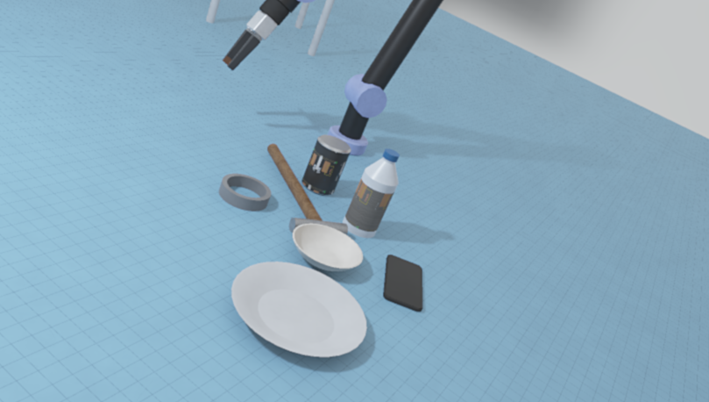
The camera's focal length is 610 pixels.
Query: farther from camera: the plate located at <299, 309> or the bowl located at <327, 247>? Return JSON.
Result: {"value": "bowl"}
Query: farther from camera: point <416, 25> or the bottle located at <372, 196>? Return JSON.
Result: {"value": "point <416, 25>"}
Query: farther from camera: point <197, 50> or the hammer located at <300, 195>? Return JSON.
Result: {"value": "point <197, 50>"}
